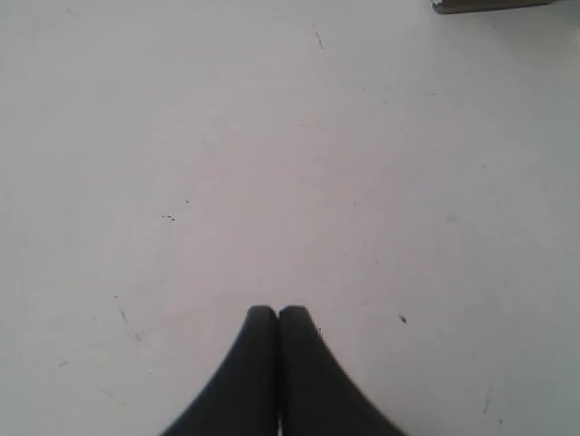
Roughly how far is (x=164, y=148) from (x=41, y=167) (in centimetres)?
8.0

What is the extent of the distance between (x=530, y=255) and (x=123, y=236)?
21.4 cm

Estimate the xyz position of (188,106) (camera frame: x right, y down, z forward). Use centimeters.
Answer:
(-7.5, -8.2, 38.7)

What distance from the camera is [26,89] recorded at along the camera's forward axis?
16.38 inches

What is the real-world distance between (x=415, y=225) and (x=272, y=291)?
0.09m

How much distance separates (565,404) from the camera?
0.716 feet

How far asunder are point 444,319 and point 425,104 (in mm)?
180

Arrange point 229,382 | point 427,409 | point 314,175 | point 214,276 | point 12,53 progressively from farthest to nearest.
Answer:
point 12,53 > point 314,175 > point 214,276 > point 427,409 > point 229,382

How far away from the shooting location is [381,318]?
0.819ft

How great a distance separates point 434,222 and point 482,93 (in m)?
0.14

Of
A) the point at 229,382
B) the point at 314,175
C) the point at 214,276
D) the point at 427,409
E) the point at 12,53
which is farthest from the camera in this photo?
the point at 12,53

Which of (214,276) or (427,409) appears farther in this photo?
(214,276)

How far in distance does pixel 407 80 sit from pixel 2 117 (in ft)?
0.99

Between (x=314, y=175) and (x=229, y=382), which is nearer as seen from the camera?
(x=229, y=382)

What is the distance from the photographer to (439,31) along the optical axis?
0.45m

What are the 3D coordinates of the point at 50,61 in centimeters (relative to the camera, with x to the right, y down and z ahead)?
(-20.5, -13.4, 44.7)

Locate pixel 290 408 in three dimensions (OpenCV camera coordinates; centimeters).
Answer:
(0.0, 2.9, 8.3)

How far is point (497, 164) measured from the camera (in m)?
0.32

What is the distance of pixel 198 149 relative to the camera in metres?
0.35

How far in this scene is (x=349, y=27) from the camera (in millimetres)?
464

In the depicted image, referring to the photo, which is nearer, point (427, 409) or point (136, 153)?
point (427, 409)

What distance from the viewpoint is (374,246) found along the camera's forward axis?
0.28 m

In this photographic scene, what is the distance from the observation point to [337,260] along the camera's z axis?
0.28m
